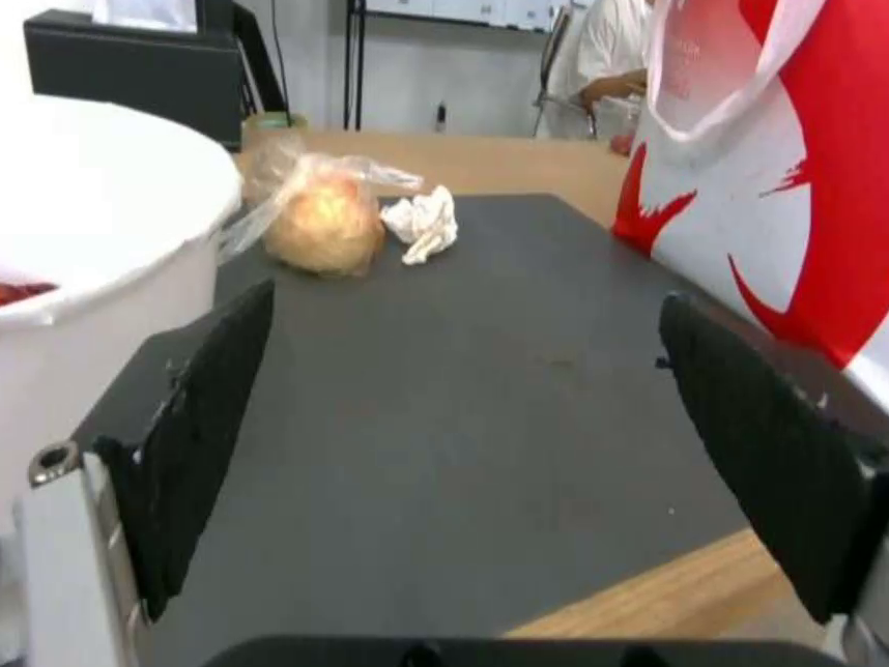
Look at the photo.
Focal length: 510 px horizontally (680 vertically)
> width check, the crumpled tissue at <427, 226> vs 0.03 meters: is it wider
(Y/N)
Y
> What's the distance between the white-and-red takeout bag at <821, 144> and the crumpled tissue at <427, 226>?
Around 0.271 meters
